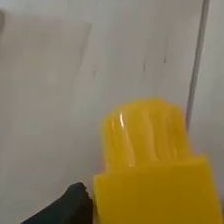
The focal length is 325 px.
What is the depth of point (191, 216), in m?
0.079
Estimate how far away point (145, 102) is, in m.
0.092
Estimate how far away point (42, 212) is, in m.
0.082
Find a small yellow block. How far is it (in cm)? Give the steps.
Location: (158, 221)
Endpoints: (97, 220), (218, 199)
Apparent size = √((218 − 97)² + (220 − 199)²) = 123 px
Real size ≈ 3.0 cm
Depth = focal length × real size ÷ apparent size = 325 × 3.0 ÷ 123 = 7.9 cm
